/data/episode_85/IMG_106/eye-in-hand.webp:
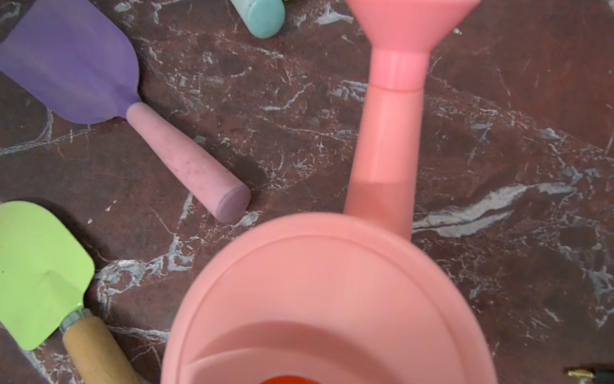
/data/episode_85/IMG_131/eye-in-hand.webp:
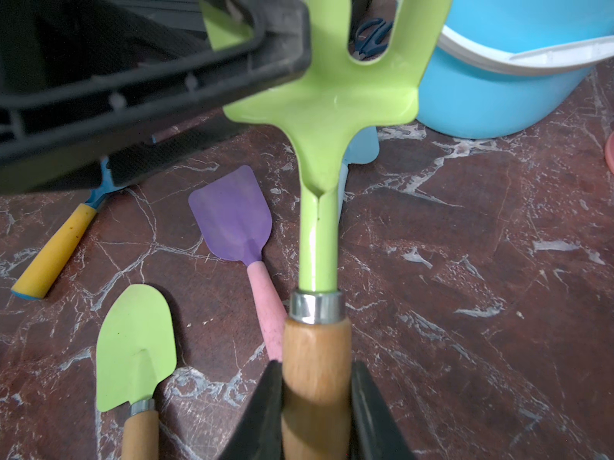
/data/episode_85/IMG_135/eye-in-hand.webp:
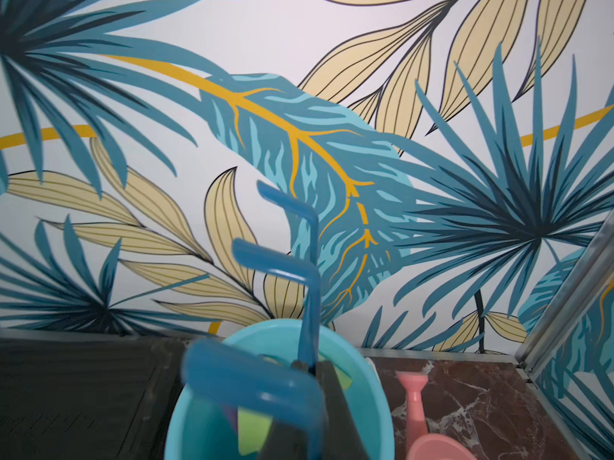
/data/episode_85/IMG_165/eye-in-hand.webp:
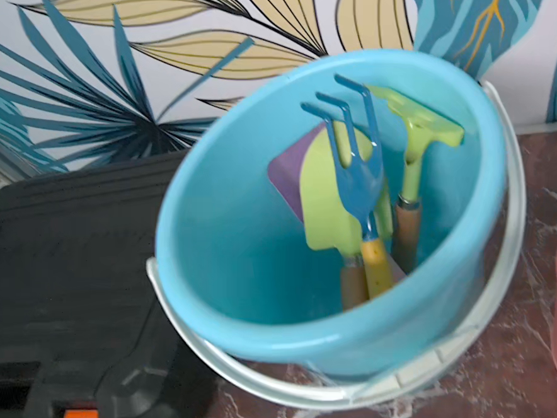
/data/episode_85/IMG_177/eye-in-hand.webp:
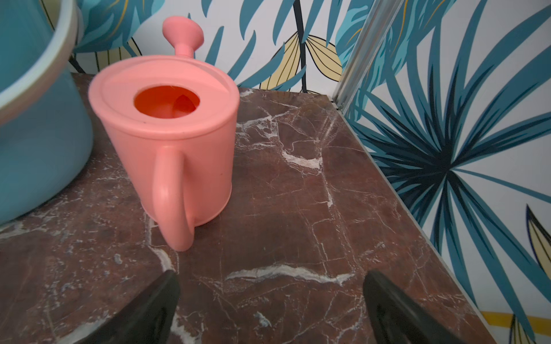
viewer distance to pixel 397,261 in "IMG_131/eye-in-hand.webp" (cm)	23.1
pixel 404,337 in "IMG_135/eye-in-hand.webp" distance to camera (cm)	55.8
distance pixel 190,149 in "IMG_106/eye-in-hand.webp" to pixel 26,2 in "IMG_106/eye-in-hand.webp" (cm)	19.6
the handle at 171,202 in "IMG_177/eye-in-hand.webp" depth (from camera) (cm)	10.9
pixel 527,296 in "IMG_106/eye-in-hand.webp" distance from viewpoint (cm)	18.9
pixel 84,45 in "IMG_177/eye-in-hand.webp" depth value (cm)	31.8
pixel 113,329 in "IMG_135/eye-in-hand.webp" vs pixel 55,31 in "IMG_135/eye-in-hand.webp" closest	pixel 55,31 in "IMG_135/eye-in-hand.webp"
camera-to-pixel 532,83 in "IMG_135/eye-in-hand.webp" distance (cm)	34.0
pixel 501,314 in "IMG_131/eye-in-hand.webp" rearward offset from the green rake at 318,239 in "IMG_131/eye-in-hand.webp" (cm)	12.2
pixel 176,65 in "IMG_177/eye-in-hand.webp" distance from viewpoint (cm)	15.1
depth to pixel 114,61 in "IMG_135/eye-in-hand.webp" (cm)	32.9
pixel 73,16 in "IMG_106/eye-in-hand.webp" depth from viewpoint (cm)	25.7
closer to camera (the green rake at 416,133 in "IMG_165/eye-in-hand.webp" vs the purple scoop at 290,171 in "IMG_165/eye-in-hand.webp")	green rake
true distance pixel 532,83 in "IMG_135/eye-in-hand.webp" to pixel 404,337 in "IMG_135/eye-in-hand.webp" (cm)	46.5
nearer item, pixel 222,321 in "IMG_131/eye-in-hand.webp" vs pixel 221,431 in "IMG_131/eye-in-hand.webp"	pixel 221,431 in "IMG_131/eye-in-hand.webp"
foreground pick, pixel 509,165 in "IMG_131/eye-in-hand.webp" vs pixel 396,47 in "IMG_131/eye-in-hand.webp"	pixel 396,47 in "IMG_131/eye-in-hand.webp"
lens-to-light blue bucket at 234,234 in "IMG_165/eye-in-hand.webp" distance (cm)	33.0
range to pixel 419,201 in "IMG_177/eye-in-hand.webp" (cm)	32.7
